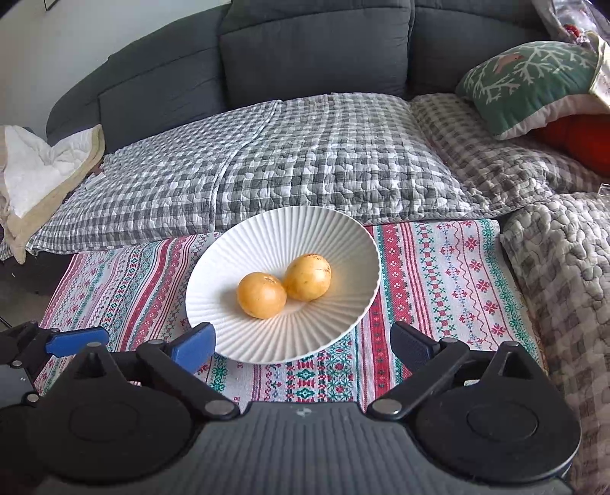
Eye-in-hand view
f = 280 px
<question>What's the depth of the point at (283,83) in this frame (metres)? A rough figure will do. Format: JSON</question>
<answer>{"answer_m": 0.69}</answer>
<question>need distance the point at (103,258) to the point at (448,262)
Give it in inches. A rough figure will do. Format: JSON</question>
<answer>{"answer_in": 23}</answer>
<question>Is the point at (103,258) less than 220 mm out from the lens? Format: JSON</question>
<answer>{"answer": false}</answer>
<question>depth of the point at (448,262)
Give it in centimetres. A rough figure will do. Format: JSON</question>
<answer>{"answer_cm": 29}</answer>
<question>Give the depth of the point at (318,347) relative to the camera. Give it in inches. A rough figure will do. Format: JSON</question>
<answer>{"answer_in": 9}</answer>
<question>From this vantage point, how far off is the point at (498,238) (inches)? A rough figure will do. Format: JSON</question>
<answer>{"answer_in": 11}</answer>
